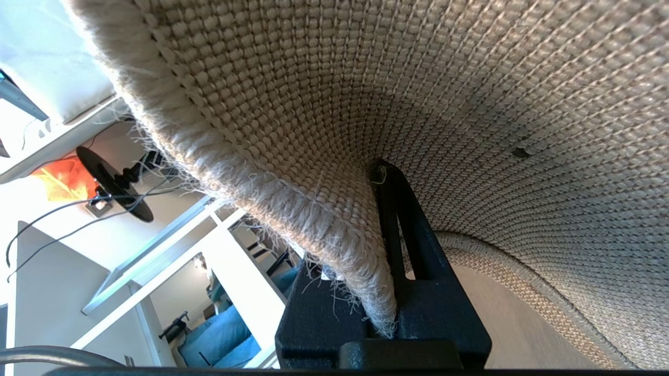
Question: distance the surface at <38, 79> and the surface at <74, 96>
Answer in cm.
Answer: 10.6cm.

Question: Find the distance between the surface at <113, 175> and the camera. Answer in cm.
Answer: 162.7cm.

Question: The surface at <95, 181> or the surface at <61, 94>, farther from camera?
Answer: The surface at <95, 181>.

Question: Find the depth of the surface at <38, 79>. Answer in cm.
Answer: 100.8cm.

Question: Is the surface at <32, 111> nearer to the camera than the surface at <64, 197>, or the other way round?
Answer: The surface at <32, 111>.

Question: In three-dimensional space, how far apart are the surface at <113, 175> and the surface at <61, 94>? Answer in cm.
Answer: 62.9cm.

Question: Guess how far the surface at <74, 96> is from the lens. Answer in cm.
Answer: 110.8cm.

